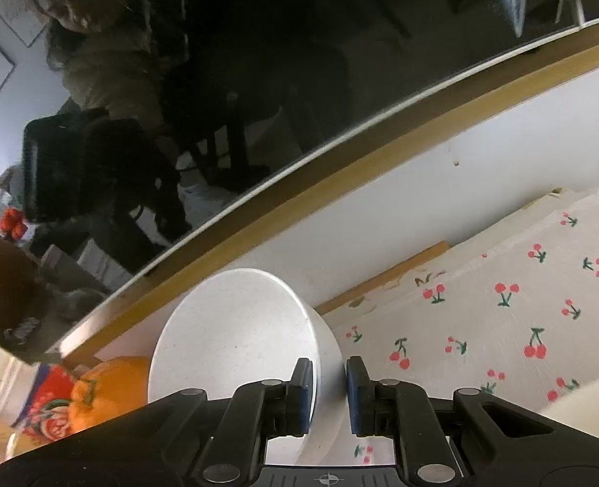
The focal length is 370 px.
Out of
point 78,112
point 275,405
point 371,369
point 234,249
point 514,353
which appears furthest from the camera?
point 234,249

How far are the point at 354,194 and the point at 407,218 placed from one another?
0.126 ft

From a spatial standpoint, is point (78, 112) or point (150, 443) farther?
point (78, 112)

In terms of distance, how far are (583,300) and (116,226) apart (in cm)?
22.7

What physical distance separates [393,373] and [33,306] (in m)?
0.204

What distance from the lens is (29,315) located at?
0.537 ft

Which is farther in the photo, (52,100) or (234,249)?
(234,249)

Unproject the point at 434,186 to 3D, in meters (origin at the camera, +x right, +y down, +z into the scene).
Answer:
(0.077, -0.034, 0.200)

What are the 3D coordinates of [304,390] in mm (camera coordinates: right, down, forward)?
(1, 41, 96)

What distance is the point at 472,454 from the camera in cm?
5.8

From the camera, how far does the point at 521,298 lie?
0.555 ft

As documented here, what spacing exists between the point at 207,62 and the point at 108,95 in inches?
1.50

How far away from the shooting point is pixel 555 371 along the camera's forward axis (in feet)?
0.446

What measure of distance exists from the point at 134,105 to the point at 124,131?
11 millimetres

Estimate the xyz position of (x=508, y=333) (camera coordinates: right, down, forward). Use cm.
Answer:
(10.8, 4.5, 16.3)

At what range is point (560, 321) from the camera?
0.486ft

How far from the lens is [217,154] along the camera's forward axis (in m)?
0.132

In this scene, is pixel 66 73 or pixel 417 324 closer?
pixel 66 73

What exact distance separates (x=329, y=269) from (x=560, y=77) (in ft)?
0.622

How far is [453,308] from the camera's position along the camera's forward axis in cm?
19.0

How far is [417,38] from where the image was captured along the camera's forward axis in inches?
4.35

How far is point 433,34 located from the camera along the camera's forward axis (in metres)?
0.110

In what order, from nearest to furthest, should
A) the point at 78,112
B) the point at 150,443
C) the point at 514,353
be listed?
1. the point at 150,443
2. the point at 78,112
3. the point at 514,353
